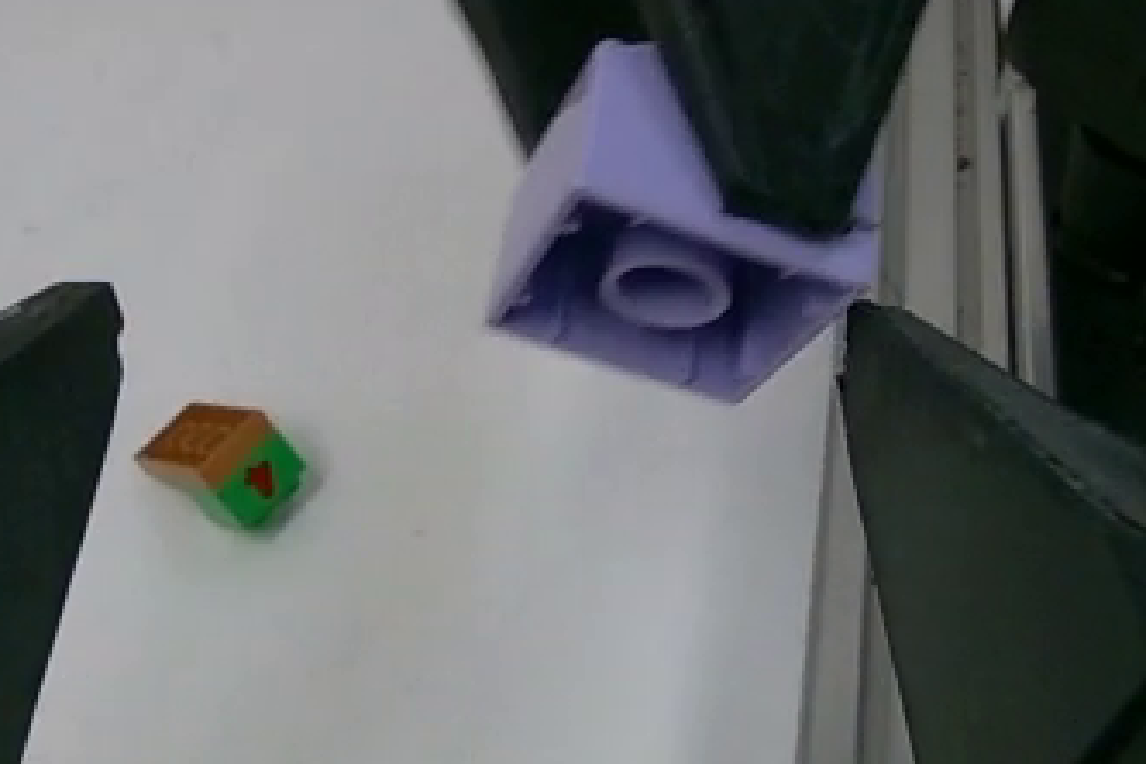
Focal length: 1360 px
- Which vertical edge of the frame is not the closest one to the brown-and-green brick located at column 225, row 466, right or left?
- right
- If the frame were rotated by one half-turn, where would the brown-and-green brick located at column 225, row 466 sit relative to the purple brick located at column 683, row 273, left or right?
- right
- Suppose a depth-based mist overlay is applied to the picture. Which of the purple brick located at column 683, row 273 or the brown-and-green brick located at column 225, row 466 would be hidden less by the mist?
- the purple brick
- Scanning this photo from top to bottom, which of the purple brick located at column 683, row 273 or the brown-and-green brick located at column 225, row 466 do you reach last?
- the brown-and-green brick
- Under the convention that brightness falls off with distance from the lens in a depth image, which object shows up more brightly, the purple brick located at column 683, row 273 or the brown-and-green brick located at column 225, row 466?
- the purple brick
